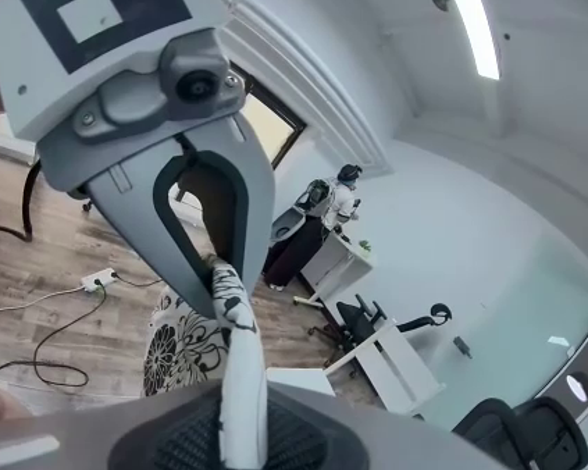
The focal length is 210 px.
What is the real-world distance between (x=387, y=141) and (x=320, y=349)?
293.0 cm

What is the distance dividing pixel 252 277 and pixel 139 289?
1321mm

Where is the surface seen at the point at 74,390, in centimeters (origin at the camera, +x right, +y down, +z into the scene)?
(-81.0, 55.6, 36.7)

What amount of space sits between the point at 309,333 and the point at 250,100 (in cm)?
266.8

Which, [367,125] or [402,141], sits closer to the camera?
[367,125]

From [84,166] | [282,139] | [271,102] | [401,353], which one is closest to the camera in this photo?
[84,166]

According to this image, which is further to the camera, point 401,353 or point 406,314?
point 406,314

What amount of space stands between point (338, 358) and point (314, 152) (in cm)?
244.2

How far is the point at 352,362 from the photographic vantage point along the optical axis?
2.134m

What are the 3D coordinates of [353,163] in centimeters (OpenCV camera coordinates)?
(89.5, -106.5, 315.8)

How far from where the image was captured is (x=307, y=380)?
769mm

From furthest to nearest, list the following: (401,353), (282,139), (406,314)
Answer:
(282,139)
(406,314)
(401,353)

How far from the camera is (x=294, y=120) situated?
265.6cm

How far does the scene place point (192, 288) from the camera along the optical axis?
97 mm

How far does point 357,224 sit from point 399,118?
1.687m

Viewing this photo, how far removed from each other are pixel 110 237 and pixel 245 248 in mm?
1687

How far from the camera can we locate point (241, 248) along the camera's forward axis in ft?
0.371

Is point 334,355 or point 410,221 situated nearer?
point 334,355

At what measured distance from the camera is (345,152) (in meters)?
2.982

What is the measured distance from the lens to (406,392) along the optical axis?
67.2cm

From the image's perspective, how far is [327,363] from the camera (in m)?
1.722

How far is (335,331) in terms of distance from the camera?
2.221 meters

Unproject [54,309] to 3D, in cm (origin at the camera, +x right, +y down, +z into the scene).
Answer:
(-108.9, 29.1, 53.0)
